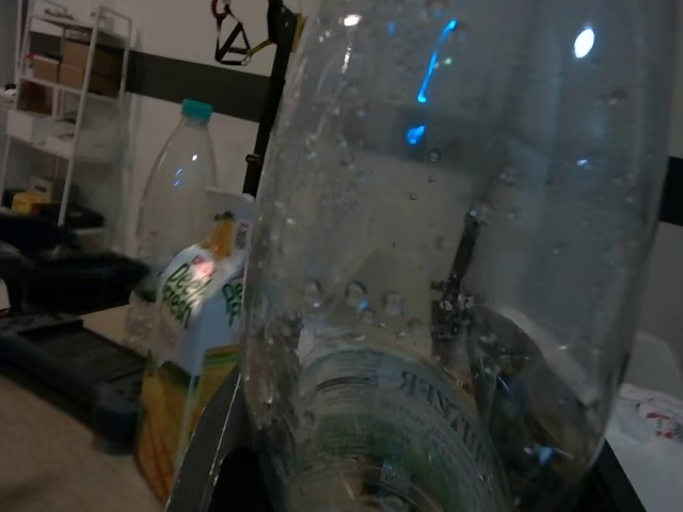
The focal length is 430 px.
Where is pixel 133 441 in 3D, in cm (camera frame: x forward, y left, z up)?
(34.9, 16.6, -15.3)

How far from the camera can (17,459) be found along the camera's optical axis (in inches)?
12.63

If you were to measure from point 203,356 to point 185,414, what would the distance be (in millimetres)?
43

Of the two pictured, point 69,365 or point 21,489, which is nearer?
point 21,489

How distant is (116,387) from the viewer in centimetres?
36.6

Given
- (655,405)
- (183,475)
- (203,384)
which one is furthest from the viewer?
(655,405)

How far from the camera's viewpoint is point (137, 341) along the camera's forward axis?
0.476 meters

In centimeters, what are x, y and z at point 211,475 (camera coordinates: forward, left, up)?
(6.1, 1.8, -3.2)

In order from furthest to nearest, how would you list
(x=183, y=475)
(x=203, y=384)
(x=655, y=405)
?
(x=655, y=405) → (x=203, y=384) → (x=183, y=475)

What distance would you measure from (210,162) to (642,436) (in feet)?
1.531

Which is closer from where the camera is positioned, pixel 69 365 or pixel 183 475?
pixel 183 475

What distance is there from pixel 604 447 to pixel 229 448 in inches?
2.41

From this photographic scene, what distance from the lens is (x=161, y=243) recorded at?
1.501ft

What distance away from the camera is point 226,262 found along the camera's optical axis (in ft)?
0.942

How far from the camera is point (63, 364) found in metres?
0.385

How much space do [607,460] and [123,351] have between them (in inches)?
17.92

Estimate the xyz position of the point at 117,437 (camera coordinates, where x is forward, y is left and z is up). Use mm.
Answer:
(347, 178, -150)

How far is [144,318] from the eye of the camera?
47.4 cm

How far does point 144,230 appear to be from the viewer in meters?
0.460

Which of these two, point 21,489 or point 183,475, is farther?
point 21,489

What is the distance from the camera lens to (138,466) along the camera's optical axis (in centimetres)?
33.5

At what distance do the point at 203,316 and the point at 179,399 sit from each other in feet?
0.215

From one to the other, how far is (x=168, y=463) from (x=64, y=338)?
0.207m
